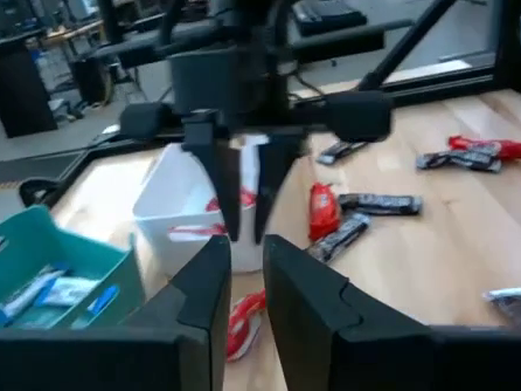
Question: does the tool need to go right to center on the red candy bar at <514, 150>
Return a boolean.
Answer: true

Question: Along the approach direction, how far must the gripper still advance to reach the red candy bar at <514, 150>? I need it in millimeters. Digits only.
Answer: 301

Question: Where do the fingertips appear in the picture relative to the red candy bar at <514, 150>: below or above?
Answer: below

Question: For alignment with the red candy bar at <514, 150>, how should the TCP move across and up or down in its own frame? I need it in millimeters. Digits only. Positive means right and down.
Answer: (318, 50)

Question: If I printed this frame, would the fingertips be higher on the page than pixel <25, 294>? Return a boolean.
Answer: true

